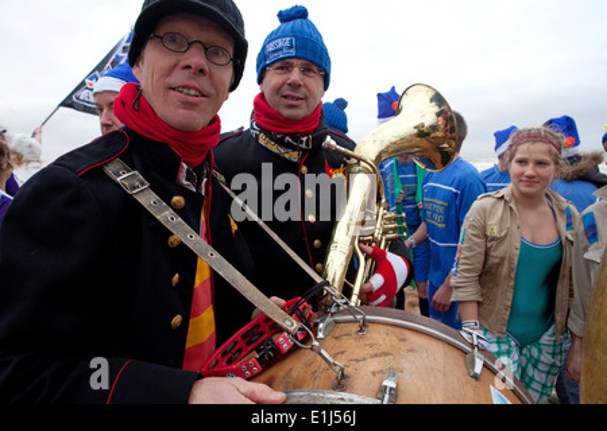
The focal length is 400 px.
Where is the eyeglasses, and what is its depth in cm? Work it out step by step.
Position in the image: (185, 45)
Endpoints: (150, 35), (239, 62)
Size in pixels = √((239 - 150)² + (62 - 35)²) = 93 px
Real size ≈ 15.4 cm
Depth = focal length · real size / size in pixels = 400 · 15.4 / 93 = 66.2 cm
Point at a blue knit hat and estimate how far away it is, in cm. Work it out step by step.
Position in the image: (294, 42)
Endpoints: (266, 39), (325, 46)
Size in pixels = √((325 - 266)² + (46 - 39)²) = 59 px
Real size ≈ 16.5 cm
Depth = focal length · real size / size in pixels = 400 · 16.5 / 59 = 111.9 cm
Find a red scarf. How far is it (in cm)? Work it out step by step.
Position in the image: (162, 129)
Endpoints: (115, 100), (209, 150)
Size in pixels = √((209 - 115)² + (150 - 100)²) = 106 px
Real size ≈ 18.0 cm
Depth = focal length · real size / size in pixels = 400 · 18.0 / 106 = 67.9 cm
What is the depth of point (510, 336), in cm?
126.2
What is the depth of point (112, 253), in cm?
57.3
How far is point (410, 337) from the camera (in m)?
0.636
